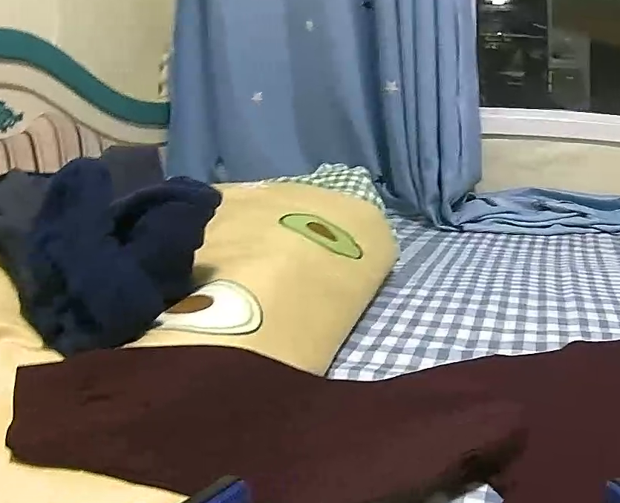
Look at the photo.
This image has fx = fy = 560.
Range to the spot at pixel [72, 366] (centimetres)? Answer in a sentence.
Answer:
Measured from the camera, the spot at pixel [72, 366] is 41.3 cm away.
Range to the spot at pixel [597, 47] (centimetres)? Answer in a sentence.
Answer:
Measured from the camera, the spot at pixel [597, 47] is 141.1 cm away.
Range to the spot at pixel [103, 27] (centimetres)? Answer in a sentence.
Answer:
Measured from the camera, the spot at pixel [103, 27] is 135.0 cm away.
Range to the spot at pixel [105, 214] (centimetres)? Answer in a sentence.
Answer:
Measured from the camera, the spot at pixel [105, 214] is 49.0 cm away.
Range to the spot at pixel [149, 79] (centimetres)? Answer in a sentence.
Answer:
Measured from the camera, the spot at pixel [149, 79] is 156.8 cm away.
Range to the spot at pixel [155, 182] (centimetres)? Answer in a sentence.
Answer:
Measured from the camera, the spot at pixel [155, 182] is 57.1 cm away.
